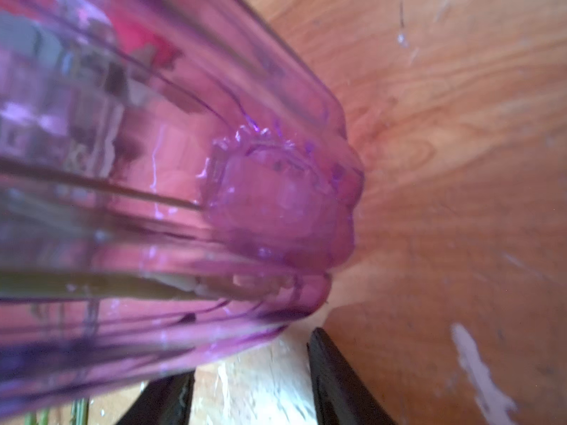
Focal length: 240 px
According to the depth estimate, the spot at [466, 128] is 9.0 cm from the camera.
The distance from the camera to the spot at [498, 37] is 8.9 cm.
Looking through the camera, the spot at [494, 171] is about 8.6 cm away.
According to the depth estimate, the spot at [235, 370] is 11.8 cm from the camera.
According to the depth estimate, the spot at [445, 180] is 9.1 cm from the camera.
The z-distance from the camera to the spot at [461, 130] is 9.1 cm.
